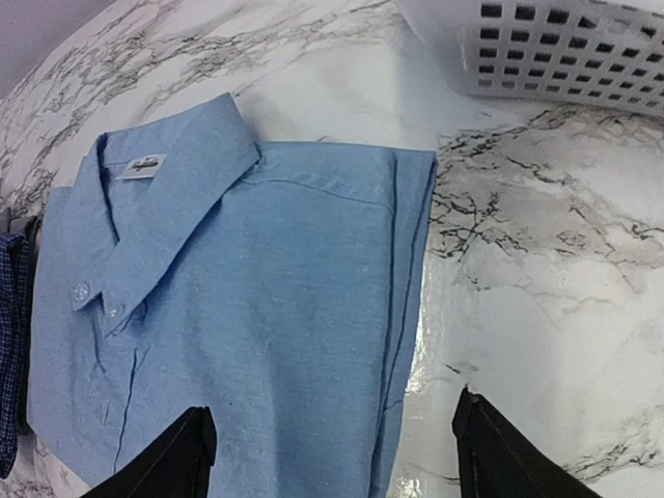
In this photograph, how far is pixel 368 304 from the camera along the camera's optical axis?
0.424ft

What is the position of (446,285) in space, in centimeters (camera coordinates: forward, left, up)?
(14.4, -5.2, -1.7)

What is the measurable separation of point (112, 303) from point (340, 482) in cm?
13.6

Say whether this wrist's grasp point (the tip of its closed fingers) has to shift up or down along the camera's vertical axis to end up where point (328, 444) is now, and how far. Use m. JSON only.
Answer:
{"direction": "down", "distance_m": 0.024}

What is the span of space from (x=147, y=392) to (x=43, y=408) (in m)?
0.121

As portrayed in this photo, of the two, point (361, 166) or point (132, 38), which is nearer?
point (361, 166)

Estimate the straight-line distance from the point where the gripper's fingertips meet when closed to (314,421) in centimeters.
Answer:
3.6

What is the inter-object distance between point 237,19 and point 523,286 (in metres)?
0.268

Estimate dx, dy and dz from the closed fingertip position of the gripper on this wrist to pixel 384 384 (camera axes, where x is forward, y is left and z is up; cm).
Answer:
(3.6, -2.2, -0.1)

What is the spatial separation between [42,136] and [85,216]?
26.1 cm

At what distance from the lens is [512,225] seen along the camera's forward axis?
139 mm

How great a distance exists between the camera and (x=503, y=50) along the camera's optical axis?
0.103 meters

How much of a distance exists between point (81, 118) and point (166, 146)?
19.9 centimetres

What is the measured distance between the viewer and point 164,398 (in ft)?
0.458

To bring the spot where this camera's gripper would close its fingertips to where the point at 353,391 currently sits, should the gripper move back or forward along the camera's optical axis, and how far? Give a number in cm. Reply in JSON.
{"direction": "forward", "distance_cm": 3.0}

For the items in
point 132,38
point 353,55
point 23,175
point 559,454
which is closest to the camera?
point 559,454

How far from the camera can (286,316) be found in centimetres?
13.6

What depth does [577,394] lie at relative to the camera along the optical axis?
113 mm

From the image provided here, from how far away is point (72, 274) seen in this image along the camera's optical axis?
0.612 ft

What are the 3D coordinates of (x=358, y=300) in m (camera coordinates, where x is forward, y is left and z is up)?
(0.131, -0.013, -0.020)

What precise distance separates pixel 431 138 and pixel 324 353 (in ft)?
0.359

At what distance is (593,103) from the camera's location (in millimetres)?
125

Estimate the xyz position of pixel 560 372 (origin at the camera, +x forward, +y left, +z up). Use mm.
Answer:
(118, -97, -52)

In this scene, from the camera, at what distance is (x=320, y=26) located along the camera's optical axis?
20.4cm

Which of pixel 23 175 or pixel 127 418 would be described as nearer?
pixel 127 418

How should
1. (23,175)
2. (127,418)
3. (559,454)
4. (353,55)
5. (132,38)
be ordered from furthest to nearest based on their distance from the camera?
(23,175) → (132,38) → (353,55) → (127,418) → (559,454)
